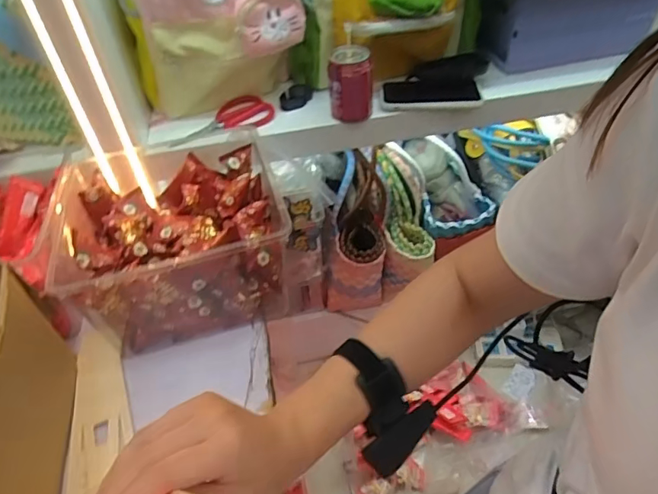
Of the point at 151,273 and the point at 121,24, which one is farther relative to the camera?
the point at 121,24

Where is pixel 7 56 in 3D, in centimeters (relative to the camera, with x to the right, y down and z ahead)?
(-43.4, -25.7, 65.0)

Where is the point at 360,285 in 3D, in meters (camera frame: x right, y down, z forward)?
(0.060, 0.073, 0.915)

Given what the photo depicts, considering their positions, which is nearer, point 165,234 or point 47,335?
point 47,335

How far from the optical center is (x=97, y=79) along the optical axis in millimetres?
641

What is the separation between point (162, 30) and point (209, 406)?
55.9 cm

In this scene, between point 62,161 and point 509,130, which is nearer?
point 62,161

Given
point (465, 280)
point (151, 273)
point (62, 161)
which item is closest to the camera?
point (465, 280)

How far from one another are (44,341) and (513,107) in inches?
27.99

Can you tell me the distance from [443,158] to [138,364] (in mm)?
638

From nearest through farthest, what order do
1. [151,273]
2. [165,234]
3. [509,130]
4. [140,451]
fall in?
[140,451] < [151,273] < [165,234] < [509,130]

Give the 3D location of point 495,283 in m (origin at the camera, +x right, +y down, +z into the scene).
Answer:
(0.146, 0.032, 0.422)

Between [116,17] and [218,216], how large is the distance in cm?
32.7

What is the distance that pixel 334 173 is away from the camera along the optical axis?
88.2 cm

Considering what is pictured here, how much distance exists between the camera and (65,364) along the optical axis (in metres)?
0.518

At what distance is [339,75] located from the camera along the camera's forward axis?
0.663m

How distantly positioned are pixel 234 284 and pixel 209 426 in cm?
26.7

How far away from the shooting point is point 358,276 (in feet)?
2.945

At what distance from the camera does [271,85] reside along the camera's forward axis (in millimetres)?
793

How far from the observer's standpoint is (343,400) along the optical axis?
377 mm

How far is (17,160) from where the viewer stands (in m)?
0.692

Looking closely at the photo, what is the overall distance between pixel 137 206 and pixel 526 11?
0.638m

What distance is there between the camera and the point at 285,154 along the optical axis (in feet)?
2.457
